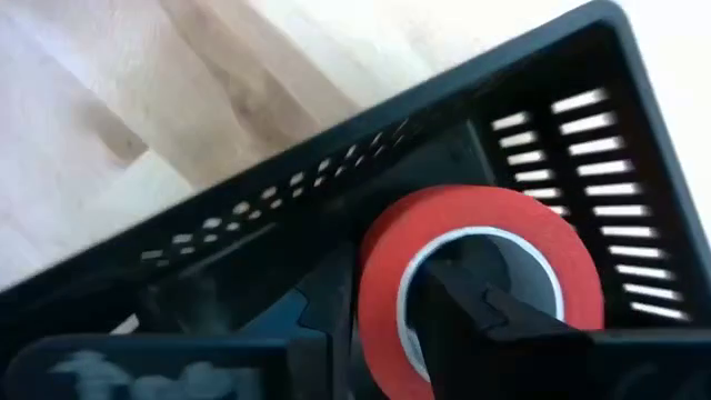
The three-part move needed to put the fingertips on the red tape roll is 11 mm to the right, 22 mm up and 14 mm back.
